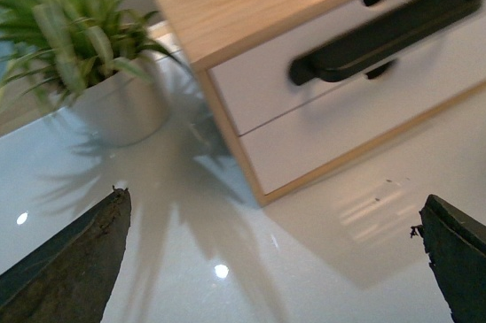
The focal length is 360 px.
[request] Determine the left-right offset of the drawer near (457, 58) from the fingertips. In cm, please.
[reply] It comes to 23.5 cm to the right.
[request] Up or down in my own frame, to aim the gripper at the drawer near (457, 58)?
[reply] Go down.
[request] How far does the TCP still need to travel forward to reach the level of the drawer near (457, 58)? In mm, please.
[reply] 304 mm ahead.
